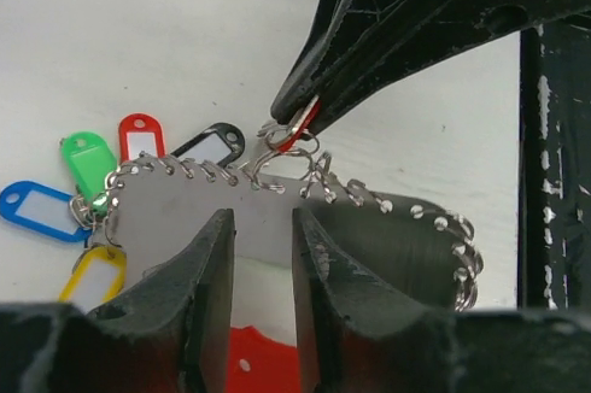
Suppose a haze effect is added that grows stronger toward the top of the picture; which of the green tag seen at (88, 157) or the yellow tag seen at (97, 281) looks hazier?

The green tag

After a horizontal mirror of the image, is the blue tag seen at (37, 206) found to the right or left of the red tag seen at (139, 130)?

Right

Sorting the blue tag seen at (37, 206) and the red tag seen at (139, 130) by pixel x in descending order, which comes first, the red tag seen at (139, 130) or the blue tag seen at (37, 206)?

The red tag

